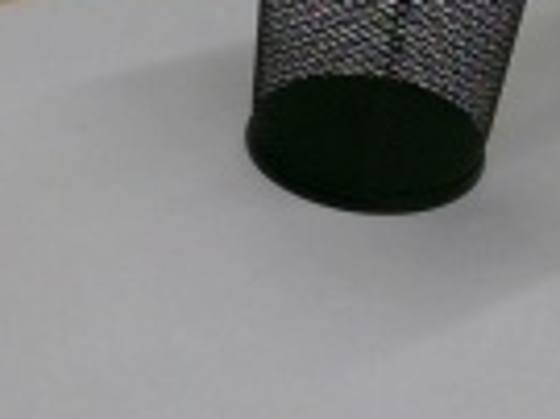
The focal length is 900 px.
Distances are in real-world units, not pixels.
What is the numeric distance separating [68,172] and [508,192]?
0.486 ft

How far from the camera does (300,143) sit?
0.292m

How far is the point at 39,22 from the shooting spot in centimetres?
39.1

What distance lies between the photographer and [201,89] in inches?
13.88

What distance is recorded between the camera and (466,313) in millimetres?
258

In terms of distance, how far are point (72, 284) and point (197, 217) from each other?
49 millimetres

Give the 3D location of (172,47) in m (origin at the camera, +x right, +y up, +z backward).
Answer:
(-0.045, 0.066, -0.381)

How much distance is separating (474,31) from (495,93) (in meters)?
0.034

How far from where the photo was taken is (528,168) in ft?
1.064

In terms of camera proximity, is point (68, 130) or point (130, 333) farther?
point (68, 130)

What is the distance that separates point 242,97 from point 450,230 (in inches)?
4.07

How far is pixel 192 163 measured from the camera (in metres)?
0.311

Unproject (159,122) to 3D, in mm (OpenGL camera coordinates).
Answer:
(-44, 31, -331)

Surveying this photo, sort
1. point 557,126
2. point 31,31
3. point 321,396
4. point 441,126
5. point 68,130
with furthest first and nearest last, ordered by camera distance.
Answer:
point 31,31 > point 557,126 > point 68,130 > point 441,126 > point 321,396

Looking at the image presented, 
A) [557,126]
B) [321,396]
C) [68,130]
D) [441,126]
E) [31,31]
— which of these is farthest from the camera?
[31,31]

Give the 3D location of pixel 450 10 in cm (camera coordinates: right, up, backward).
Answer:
(4.6, 5.4, -25.8)

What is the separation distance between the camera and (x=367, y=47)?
0.264 metres

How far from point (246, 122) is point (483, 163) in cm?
8.3

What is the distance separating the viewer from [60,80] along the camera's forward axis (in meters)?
0.350

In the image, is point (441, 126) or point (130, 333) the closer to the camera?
point (130, 333)

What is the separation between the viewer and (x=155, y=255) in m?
0.269

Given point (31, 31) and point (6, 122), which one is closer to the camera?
point (6, 122)

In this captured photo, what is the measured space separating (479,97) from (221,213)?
0.086 metres
